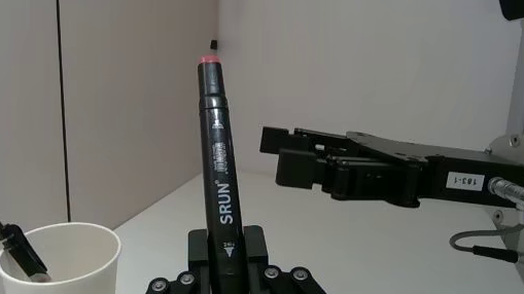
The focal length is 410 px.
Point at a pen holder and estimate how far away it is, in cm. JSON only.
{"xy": [65, 288], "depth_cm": 26.5}
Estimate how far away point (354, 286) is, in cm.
48.1
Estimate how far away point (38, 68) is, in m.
0.428
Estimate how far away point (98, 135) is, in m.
0.526
